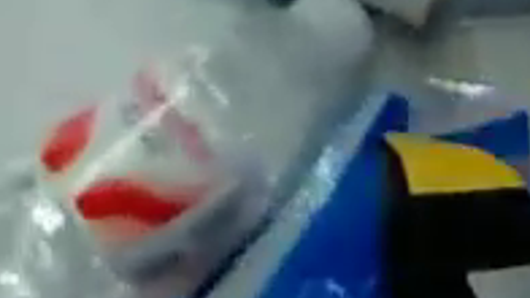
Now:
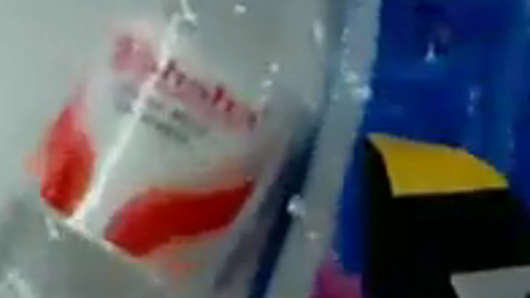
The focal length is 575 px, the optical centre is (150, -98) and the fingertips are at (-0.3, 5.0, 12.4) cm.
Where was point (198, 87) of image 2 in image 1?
[184, 125]
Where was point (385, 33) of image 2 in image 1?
[363, 150]
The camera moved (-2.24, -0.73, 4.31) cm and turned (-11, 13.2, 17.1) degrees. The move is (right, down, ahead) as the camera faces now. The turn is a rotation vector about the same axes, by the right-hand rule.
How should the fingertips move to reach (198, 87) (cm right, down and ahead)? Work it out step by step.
Same point in image 1: (184, 125)
Lens distortion: large, but it mostly cancels out here
With the camera's turn undone = (184, 125) rotated by (11, -13.2, -17.1) degrees = (99, 7)
Shift in x = 99 - 198 = -99 px
Pixels from centre = 99 - 150 = -51 px
Depth = (focal length * move right - pixels from centre * move ahead) / shift = (575 * (-2.24) - (-51) * 4.31) / (-99) = (-1288 - (-219.81)) / (-99) = -1068.19 / (-99) = 10.8 cm
Right of the camera = (x - centre x) * depth / focal length = (198 - 150) * 10.8 / 575 = 0.9 cm
Down from the camera = (y - centre y) * depth / focal length = (87 - (-98)) * 10.8 / 575 = 3.5 cm
Offset = (right, down, depth) - fingertips = (0.9, 3.5, 10.8) - (-0.3, 5.0, 12.4) = (1.2, -1.5, -1.6) cm
Would the fingertips close on that exact spot? maybe
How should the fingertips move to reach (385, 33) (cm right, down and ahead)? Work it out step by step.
Same point in image 1: (363, 150)
Lens distortion: too large to triangulate
Depth by eye ~ 15.6 cm
Right of the camera ~ 6.9 cm
Down from the camera ~ 3.9 cm
Offset = (right, down, depth) - fingertips = (6.9, 3.9, 15.6) - (-0.3, 5.0, 12.4) = (7.2, -1.1, 3.2) cm
Would the fingertips close on that exact spot? no
